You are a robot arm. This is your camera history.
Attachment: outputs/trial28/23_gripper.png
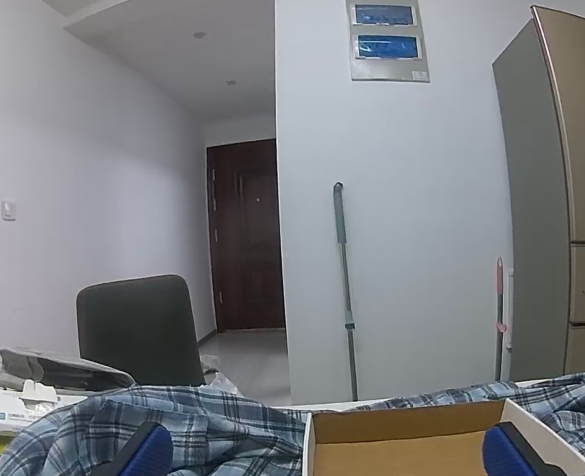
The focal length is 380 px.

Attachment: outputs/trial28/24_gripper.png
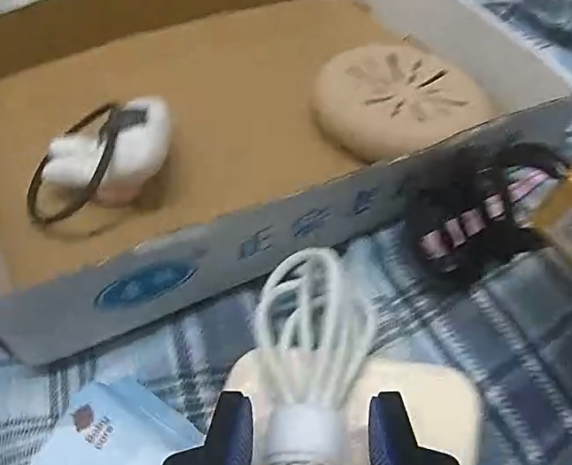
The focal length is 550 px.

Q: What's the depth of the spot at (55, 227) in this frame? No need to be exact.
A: 19 centimeters or so.
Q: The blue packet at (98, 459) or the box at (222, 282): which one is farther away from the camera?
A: It's the box.
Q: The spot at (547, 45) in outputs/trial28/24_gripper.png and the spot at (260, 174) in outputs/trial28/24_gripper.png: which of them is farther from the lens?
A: The spot at (547, 45) in outputs/trial28/24_gripper.png is farther.
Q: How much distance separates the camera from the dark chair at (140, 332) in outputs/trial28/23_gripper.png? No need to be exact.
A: Roughly 98 centimeters from the viewpoint.
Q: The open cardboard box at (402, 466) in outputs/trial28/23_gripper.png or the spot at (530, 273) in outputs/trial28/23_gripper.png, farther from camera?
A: the spot at (530, 273) in outputs/trial28/23_gripper.png
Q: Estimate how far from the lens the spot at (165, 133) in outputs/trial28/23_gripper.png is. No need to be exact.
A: Estimated at 325 centimeters.
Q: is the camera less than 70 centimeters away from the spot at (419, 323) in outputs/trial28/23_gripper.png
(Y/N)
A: N.
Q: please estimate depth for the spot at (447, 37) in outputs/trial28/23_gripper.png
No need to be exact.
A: About 141 centimeters from the camera.
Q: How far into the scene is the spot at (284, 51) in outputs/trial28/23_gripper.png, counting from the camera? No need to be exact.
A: The spot at (284, 51) in outputs/trial28/23_gripper.png sits about 151 centimeters away.
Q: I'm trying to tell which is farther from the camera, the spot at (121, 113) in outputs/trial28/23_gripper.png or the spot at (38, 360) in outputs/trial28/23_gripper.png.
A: The spot at (121, 113) in outputs/trial28/23_gripper.png, it's more distant.
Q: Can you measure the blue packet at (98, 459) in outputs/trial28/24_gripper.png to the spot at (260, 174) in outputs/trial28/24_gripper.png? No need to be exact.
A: It comes to 13 centimeters.
